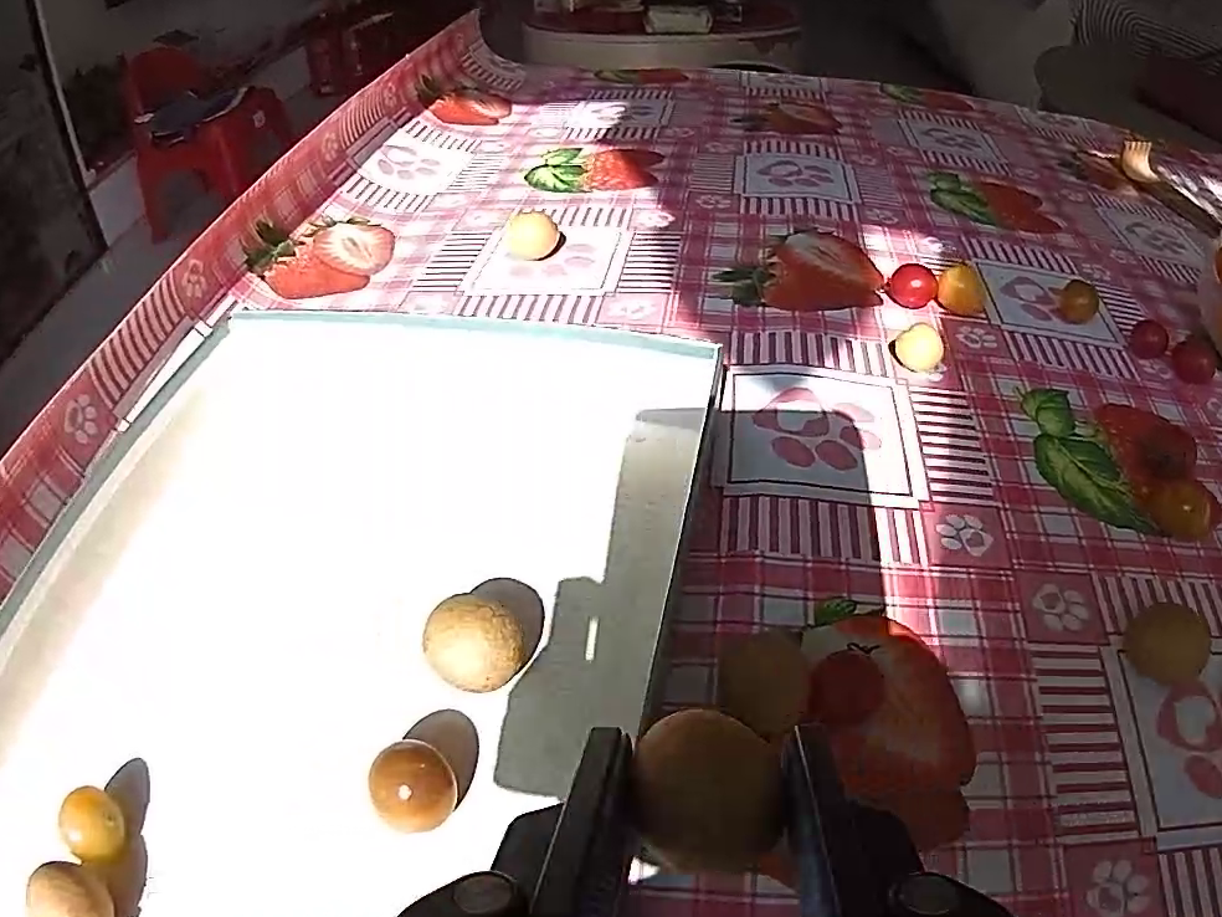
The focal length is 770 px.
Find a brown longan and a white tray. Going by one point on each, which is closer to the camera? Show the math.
Brown longan: at (708, 790), depth ≈ 10.5 cm
White tray: at (81, 511), depth ≈ 19.5 cm
Depths: 10.5 < 19.5
Closer: brown longan
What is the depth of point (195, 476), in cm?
24.4
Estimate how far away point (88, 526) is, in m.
0.199
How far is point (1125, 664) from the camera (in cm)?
21.2
